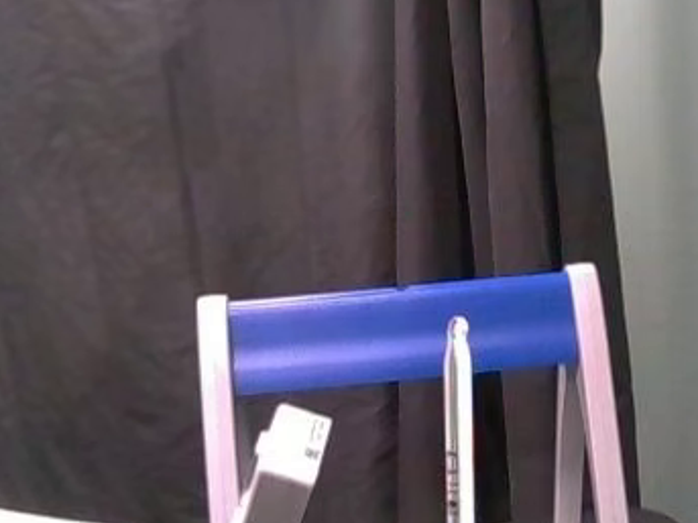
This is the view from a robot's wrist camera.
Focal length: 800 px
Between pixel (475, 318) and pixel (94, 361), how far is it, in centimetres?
92.9 cm
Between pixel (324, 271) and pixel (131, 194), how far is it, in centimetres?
34.1 cm
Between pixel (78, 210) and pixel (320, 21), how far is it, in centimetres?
49.9 cm
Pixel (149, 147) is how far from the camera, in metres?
1.308 m
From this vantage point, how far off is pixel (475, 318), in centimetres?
59.2 cm
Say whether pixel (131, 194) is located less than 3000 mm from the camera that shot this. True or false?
true
